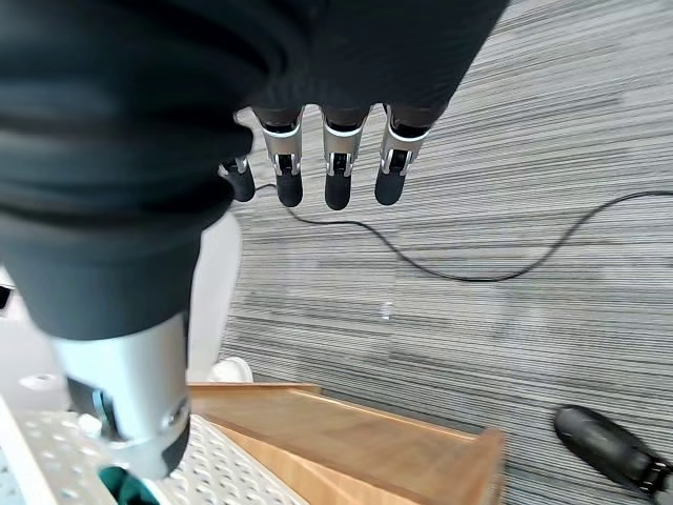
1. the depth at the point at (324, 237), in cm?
83.7 centimetres
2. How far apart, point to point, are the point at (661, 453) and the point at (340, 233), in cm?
65.6 centimetres
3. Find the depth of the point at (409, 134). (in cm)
14.2 centimetres
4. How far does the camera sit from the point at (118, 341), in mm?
67 millimetres
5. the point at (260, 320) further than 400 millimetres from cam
Yes
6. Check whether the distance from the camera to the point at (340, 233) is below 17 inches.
No
